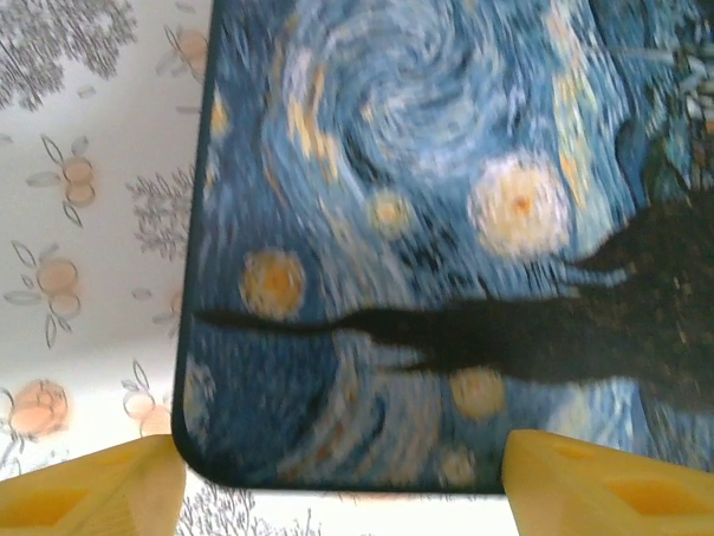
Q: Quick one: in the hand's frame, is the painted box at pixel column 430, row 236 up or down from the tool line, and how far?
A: up 3.9 centimeters
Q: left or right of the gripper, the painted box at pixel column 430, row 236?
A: right
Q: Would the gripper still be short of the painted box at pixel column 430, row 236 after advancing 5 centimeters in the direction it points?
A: no
